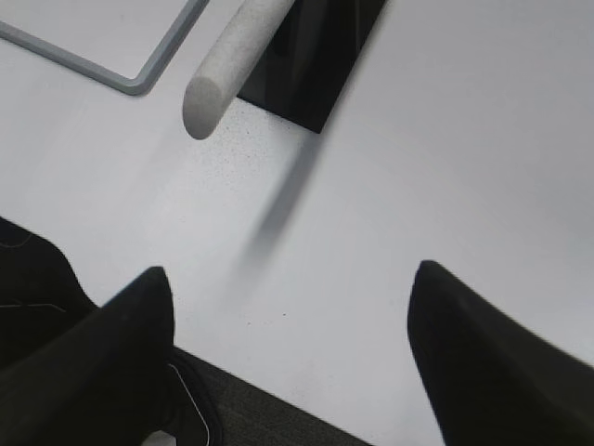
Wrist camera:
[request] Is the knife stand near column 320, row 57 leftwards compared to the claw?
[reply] nope
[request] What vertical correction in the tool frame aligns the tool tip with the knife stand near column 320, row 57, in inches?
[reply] up by 1.2 inches
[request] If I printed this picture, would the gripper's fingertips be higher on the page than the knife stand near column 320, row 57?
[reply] nope
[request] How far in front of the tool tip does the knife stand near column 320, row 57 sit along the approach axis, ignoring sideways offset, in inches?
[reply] 11.0 inches
